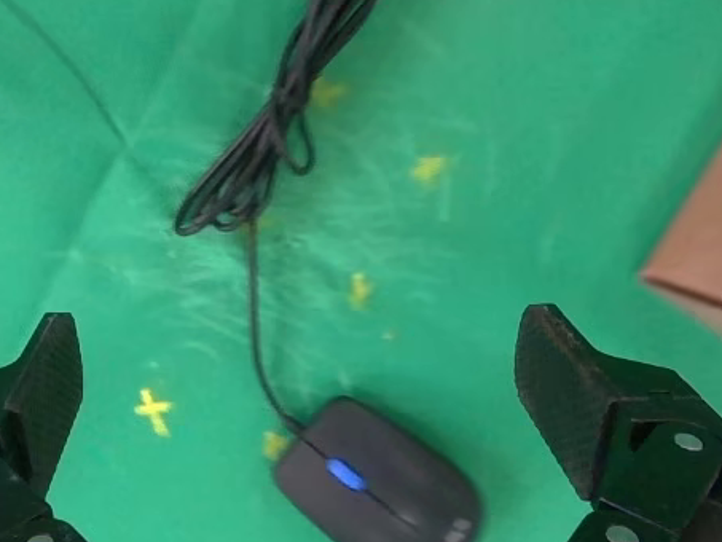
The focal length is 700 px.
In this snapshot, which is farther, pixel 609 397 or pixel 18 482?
pixel 609 397

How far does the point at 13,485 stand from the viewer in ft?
0.279

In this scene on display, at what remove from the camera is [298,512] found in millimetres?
319

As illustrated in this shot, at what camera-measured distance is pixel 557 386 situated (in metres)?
0.138

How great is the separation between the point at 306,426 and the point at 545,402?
17.9 centimetres

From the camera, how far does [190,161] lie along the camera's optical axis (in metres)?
0.263

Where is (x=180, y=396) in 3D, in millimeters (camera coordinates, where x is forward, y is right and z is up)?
(284, -76, -53)

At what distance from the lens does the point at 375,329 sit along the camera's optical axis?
310mm

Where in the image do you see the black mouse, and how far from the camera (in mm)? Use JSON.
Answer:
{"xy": [378, 490], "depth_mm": 316}

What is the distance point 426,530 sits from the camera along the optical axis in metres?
0.325

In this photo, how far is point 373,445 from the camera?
0.313m

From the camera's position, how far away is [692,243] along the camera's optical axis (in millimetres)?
350

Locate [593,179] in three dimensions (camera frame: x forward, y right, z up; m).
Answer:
(0.333, 0.102, 0.041)

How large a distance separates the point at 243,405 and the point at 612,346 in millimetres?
185

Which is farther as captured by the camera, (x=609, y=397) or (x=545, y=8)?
(x=545, y=8)

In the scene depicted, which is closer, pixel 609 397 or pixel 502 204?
pixel 609 397

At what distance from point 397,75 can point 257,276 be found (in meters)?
0.098

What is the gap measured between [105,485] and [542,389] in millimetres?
209
